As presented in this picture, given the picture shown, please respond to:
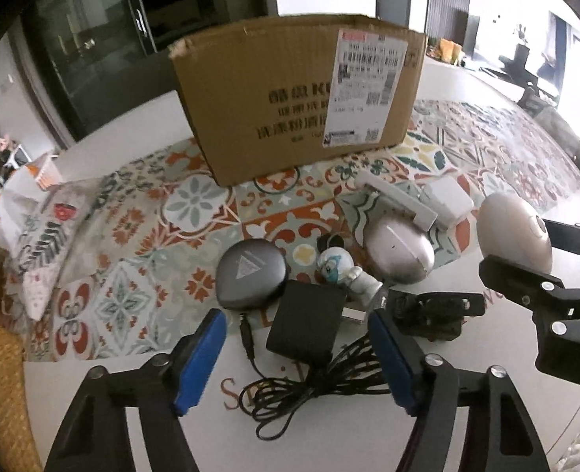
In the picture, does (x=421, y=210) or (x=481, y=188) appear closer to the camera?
(x=421, y=210)

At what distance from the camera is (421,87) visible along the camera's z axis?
0.397m

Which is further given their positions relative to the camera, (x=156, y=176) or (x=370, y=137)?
(x=156, y=176)

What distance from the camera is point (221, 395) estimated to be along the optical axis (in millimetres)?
146

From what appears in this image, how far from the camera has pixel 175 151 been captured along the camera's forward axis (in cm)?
31.4

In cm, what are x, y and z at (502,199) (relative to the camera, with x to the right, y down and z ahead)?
(12.5, -2.4, 10.1)

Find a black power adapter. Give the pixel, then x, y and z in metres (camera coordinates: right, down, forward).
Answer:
(307, 325), at (0.011, 0.055, 0.143)

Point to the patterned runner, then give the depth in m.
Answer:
(142, 234), 0.232 m

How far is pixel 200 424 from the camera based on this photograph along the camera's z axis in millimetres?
133

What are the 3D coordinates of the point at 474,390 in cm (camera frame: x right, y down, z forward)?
(6.2, 5.1, 5.1)

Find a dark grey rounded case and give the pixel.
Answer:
(250, 274)

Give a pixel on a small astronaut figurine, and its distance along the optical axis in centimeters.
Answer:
(341,270), 16.6 centimeters

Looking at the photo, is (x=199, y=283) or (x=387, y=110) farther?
(x=387, y=110)

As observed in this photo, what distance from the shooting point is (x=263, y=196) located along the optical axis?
24.3 centimetres

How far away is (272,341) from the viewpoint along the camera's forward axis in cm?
14.2

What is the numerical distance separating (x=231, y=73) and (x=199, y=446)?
0.938 feet

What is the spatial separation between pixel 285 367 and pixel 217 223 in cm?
14.6

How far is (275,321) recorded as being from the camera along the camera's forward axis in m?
0.148

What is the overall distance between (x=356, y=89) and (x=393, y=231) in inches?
5.57

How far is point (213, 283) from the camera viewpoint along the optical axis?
0.643 ft

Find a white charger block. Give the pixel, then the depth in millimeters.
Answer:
(449,199), 188 millimeters

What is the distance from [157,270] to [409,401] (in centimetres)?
22.5

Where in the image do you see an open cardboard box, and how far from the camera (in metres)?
(300, 100), 0.192 metres
